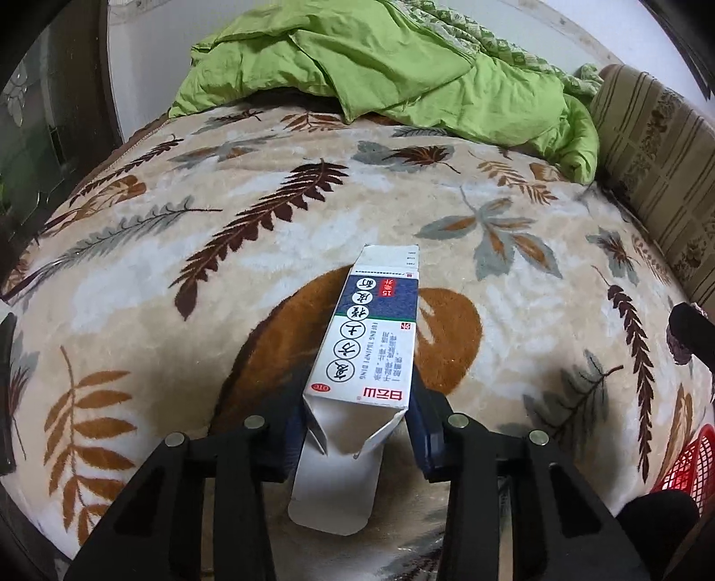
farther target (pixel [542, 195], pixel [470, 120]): Pixel [470, 120]
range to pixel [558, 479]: 0.046 m
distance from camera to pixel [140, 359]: 0.121 m
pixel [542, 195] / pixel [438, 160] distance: 0.179 m
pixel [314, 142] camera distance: 0.337 m
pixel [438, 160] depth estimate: 0.347 m
